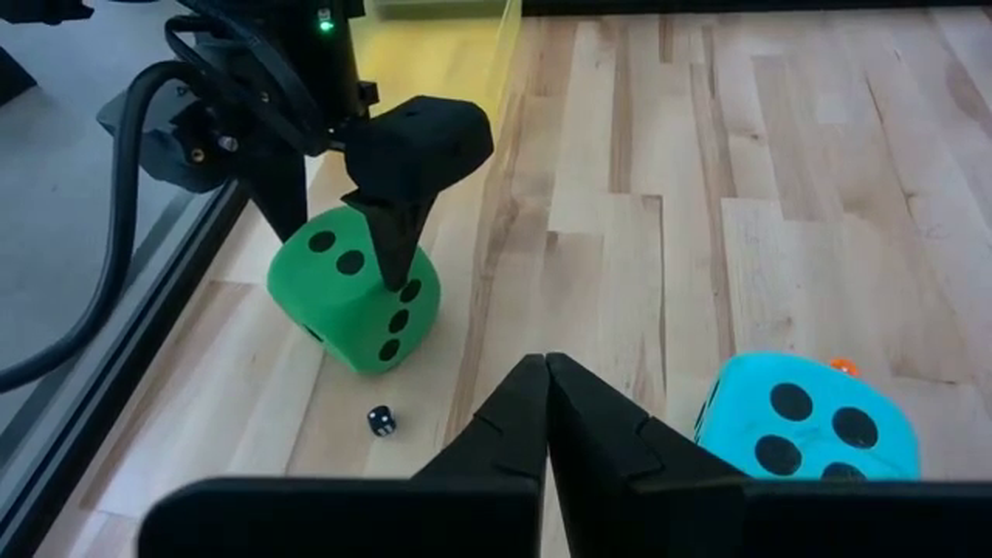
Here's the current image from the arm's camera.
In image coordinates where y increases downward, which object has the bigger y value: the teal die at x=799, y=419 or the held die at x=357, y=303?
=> The teal die.
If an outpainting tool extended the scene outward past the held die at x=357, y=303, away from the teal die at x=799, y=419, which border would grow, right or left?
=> Left.
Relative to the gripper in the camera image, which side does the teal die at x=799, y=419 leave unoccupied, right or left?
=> Left.
